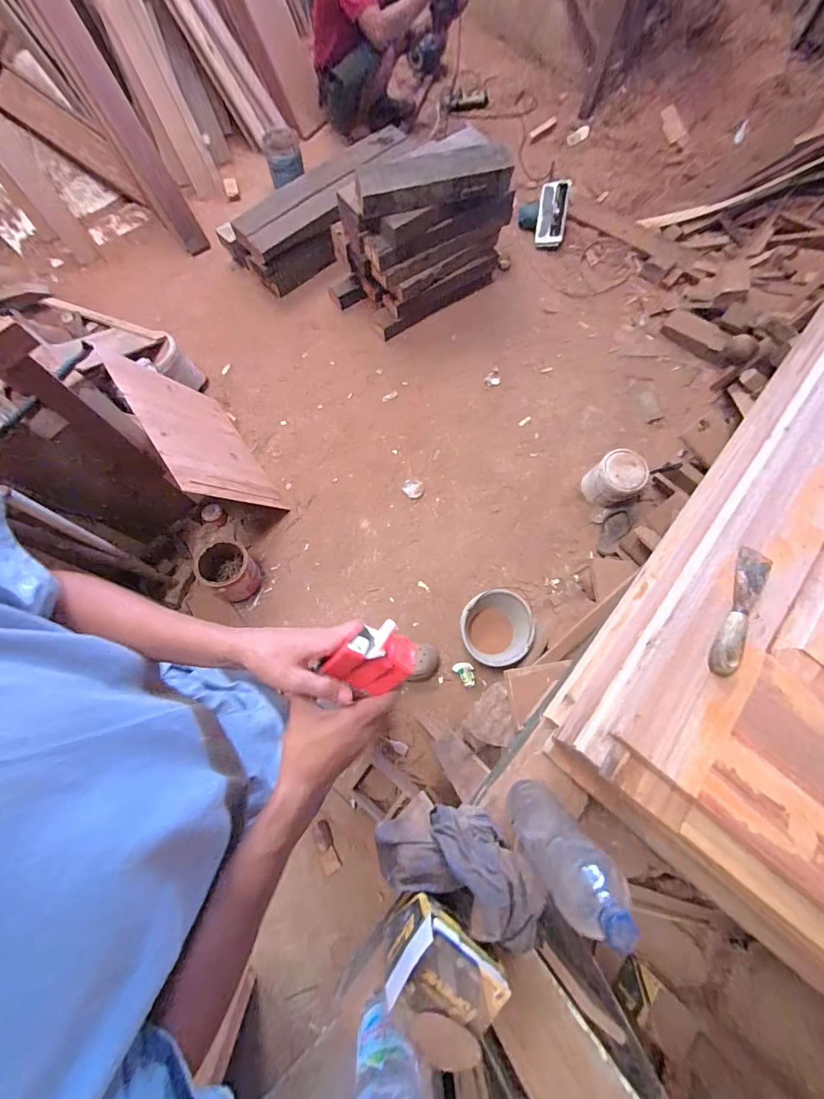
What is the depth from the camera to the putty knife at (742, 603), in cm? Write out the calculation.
Opposite edges: (757, 551), (720, 677)
True size across the line of sight ≈ 16.7 cm
Size in the image = √((757 − 720)² + (677 − 551)²) = 131 px
Focal length ≈ 390 px
Depth = focal length × true size ÷ size in the image = 390 × 16.7 ÷ 131 = 49.7 cm
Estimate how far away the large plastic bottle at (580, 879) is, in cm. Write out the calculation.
Opposite edges: (513, 785), (633, 952)
True size across the line of sight ≈ 27.0 cm
Size in the image = √((633 − 513)² + (952 − 785)²) = 206 px
Depth = focal length × true size ÷ size in the image = 390 × 27.0 ÷ 206 = 51.1 cm
